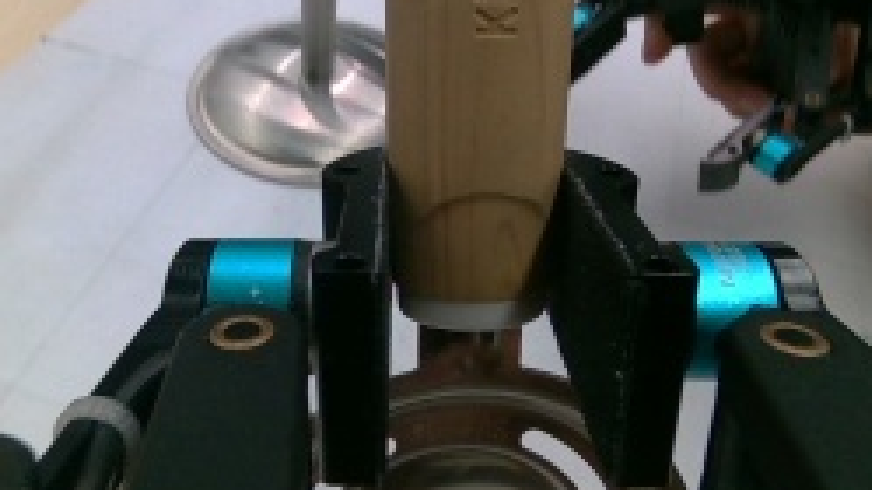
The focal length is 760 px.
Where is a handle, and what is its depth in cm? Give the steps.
Pixel: (481, 75)
Opposite edges: (390, 45), (572, 45)
Size in pixels = 572 − 390 = 182 px
Physical size ≈ 2.2 cm
Depth = focal length × physical size ÷ size in pixels = 760 × 2.2 ÷ 182 = 9.2 cm
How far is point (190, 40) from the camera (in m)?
0.48
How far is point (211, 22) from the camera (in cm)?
49.0
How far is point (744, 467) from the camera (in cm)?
6.7
